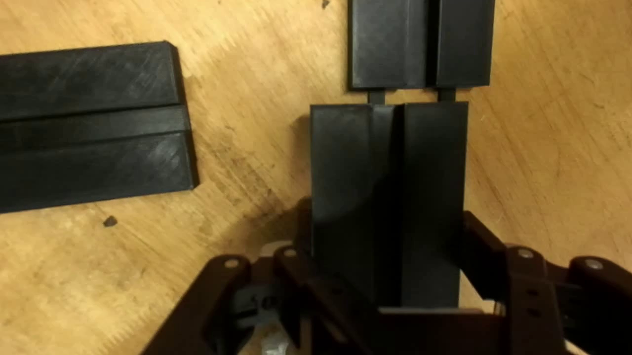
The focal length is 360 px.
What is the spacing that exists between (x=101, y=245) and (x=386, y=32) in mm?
165

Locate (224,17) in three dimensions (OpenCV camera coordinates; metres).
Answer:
(-0.042, -0.073, 0.163)

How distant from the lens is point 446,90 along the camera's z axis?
17.7 cm

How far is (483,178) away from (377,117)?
7.5 centimetres

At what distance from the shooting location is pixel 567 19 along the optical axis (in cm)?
18.1

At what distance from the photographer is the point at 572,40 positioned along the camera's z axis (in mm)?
183

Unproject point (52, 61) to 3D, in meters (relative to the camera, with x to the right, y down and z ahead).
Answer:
(-0.107, -0.048, 0.146)

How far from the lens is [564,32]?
18.2 centimetres

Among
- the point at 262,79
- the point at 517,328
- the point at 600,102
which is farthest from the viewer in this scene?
the point at 600,102

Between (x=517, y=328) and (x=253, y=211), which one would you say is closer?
(x=517, y=328)

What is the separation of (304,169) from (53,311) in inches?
5.49

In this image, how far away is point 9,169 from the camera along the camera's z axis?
0.150m

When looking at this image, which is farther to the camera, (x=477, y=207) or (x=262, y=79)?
(x=477, y=207)

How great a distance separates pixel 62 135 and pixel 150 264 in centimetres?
7.0

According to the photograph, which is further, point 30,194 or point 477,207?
point 477,207

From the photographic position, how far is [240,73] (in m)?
0.168

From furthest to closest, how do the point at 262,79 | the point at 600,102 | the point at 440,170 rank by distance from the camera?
the point at 600,102 > the point at 262,79 > the point at 440,170

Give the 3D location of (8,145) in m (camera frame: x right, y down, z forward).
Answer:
(-0.127, -0.014, 0.150)

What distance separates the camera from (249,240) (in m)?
0.180

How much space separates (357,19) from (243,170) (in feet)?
0.284

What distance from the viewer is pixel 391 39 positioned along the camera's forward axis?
0.162m

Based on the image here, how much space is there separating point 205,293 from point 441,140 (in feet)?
0.342

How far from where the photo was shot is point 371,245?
0.487 ft
